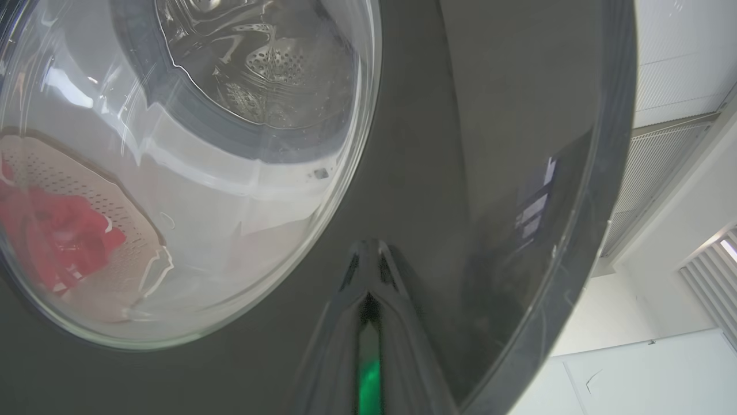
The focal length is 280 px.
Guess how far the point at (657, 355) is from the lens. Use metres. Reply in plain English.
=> The camera is separated from the point at (657, 355) by 1.21 meters.
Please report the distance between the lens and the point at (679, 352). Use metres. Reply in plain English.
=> Seen from the camera, the point at (679, 352) lies at a depth of 1.20 meters.
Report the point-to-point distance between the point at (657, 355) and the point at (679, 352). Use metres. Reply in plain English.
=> From the point at (657, 355) to the point at (679, 352) it is 0.10 meters.
